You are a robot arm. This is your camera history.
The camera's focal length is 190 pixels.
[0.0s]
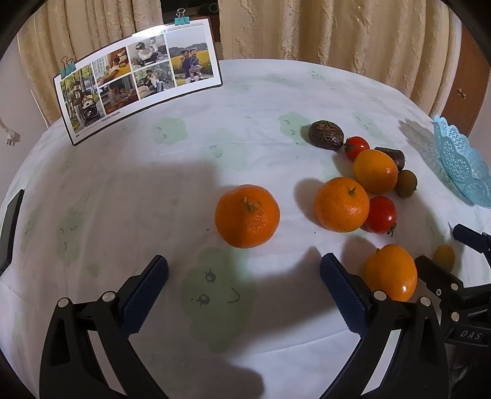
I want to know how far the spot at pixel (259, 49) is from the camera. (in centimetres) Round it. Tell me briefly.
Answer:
48cm.
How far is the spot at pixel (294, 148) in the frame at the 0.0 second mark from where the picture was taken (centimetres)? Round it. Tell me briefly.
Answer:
Around 18cm.
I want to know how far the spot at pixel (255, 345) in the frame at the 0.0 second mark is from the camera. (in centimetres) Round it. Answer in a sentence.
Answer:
The camera is 8cm from the spot at pixel (255, 345) in the frame at the 0.0 second mark.
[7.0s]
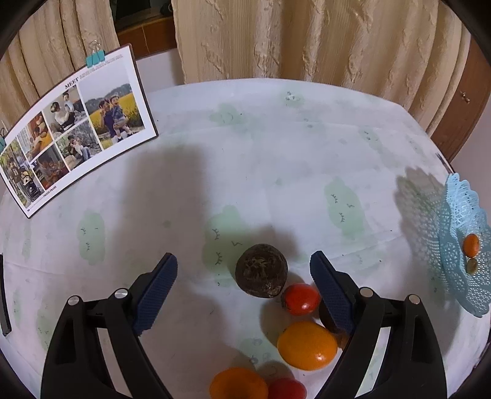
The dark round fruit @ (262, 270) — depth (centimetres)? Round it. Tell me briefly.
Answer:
Its depth is about 13cm.
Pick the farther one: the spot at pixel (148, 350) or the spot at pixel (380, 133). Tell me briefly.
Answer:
The spot at pixel (380, 133) is deeper.
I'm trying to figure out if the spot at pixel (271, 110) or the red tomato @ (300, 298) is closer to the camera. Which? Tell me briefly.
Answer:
The red tomato @ (300, 298), it seems.
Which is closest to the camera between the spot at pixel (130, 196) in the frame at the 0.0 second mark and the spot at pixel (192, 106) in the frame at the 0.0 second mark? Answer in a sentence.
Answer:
That would be the spot at pixel (130, 196) in the frame at the 0.0 second mark.
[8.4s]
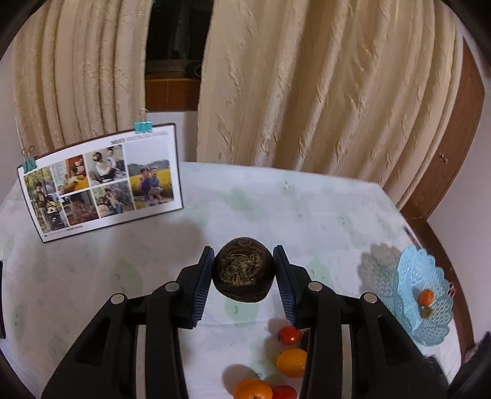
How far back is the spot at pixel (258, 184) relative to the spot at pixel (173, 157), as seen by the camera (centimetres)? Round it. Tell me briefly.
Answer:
Looks like 12cm.
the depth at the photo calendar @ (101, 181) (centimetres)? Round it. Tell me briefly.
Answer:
That's 22cm.
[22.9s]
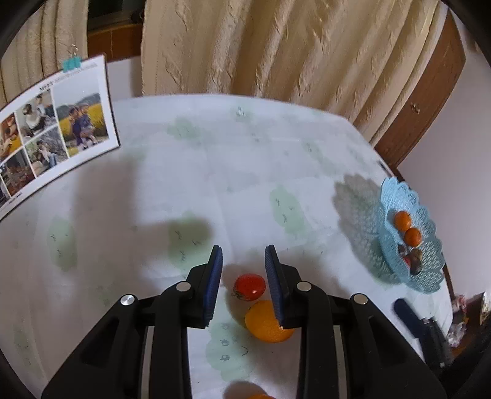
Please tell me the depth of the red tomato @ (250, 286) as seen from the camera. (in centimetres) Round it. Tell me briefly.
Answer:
That's 15cm.
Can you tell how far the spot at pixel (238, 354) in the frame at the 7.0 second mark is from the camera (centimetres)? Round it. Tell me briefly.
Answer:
11cm or so.
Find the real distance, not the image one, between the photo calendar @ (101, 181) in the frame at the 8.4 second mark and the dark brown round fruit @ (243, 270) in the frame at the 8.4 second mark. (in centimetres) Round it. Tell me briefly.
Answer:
Looks like 25cm.
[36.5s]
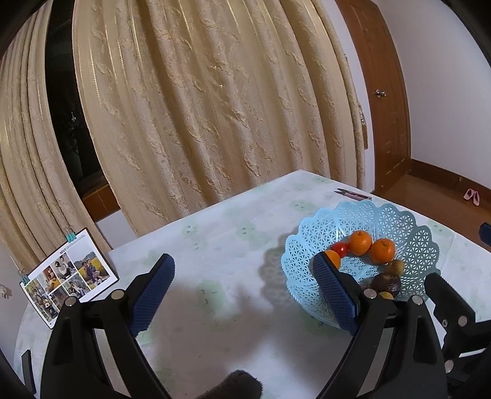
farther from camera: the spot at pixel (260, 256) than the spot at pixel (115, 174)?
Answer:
No
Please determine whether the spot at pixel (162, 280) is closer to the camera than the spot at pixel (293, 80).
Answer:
Yes
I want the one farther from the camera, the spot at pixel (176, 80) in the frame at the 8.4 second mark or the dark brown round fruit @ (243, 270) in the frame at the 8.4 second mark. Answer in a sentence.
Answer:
The spot at pixel (176, 80) in the frame at the 8.4 second mark is the more distant one.
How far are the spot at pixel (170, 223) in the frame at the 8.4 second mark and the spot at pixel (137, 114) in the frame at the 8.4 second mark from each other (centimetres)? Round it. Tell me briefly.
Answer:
Estimated: 40cm.
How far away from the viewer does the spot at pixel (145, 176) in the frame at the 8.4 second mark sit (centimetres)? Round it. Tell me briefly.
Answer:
Depth: 26cm.
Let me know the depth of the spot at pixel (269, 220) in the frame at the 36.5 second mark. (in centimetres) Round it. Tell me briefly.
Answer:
Estimated at 40cm.
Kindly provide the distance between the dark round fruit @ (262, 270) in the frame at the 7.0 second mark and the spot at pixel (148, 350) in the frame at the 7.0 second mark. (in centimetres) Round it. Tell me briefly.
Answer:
They're about 12cm apart.
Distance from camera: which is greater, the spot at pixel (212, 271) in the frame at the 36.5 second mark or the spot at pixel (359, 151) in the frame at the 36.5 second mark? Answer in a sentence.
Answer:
The spot at pixel (359, 151) in the frame at the 36.5 second mark lies farther out.
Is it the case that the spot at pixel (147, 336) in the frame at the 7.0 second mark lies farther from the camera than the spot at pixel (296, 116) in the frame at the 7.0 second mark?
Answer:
No
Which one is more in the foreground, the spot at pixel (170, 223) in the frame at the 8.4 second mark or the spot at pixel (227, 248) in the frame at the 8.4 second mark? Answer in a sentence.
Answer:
The nearer one is the spot at pixel (227, 248) in the frame at the 8.4 second mark.
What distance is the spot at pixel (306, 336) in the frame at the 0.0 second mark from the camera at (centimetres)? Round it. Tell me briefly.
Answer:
Looks like 9cm.
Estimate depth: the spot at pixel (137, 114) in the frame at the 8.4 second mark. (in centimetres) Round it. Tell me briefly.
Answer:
It's about 46cm away.
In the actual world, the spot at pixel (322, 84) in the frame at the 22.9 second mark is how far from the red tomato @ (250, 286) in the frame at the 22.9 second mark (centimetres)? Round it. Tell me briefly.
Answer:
Roughly 81cm in a straight line.
